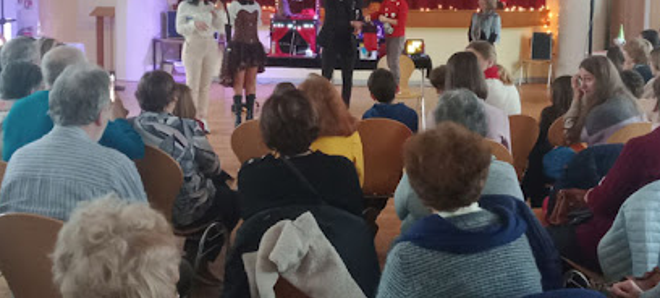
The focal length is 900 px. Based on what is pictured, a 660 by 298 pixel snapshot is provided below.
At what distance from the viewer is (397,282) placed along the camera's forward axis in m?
2.27

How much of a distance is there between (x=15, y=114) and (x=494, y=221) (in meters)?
2.45

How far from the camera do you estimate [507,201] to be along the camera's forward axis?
2795mm

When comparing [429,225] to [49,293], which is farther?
[49,293]

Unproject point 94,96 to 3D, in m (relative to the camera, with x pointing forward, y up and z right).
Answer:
(3.11, 0.18, -0.80)

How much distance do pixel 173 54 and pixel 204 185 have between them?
31.0ft

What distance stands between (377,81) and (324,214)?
245cm

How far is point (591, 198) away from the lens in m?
3.41

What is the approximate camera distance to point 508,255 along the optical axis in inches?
88.3

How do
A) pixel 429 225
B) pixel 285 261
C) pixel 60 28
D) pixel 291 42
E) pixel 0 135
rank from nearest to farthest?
pixel 429 225 < pixel 285 261 < pixel 0 135 < pixel 291 42 < pixel 60 28

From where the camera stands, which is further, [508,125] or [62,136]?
[508,125]

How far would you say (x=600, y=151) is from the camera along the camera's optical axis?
3847 mm

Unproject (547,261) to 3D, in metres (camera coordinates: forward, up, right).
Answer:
(2.76, -0.35, 0.67)

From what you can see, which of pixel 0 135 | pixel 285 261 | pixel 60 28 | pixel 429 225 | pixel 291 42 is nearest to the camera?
pixel 429 225

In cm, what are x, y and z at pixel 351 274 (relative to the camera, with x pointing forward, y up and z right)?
(285, -39, 7)

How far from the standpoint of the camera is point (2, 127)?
440cm

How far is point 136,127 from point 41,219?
137 cm

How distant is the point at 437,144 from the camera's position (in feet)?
7.81

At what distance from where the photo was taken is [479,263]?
2211 millimetres

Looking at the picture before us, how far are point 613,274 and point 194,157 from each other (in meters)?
1.98

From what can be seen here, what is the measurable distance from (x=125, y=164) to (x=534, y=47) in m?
10.2

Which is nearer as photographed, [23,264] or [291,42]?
[23,264]

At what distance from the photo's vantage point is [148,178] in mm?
3928
